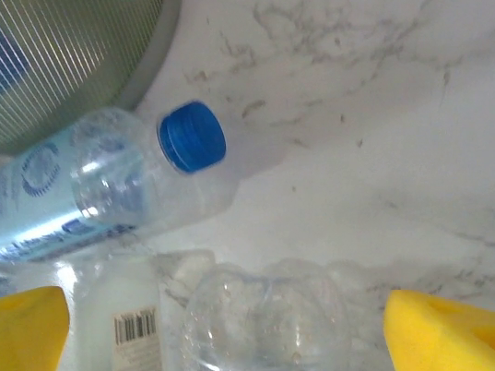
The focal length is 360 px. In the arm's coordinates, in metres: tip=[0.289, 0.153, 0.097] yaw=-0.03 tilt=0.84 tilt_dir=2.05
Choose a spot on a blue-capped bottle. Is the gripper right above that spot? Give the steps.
Blue-capped bottle: at (104, 182)
Where the gripper would land: (313, 291)
Gap right in the image ≈ -0.082 m
Gap up in the image ≈ 0.049 m
Image right, in the arm's axes = (cos(yaw), sin(yaw)) = (cos(-0.03), sin(-0.03)) = (1.000, -0.030)
Image up, in the arm's axes = (-sin(yaw), cos(yaw)) = (0.030, 1.000)
Move = gap right × image right + gap up × image up = -0.082 × (1.000, -0.030) + 0.049 × (0.030, 1.000) = (-0.081, 0.051) m
New position = tip + move = (0.289, 0.153) + (-0.081, 0.051) = (0.208, 0.204) m
Distance to move = √((-0.081)² + 0.051²) = 0.096 m
Lined up (within 0.02 m)? 0.096 ≥ 0.02, so no
